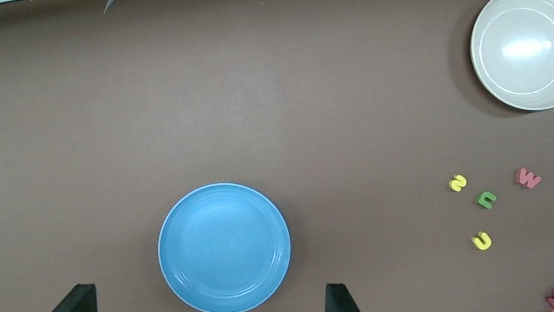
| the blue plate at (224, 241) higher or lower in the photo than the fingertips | higher |
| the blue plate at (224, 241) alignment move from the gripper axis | left by 0.010 m / down by 0.124 m |
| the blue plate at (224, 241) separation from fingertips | 0.443 m |
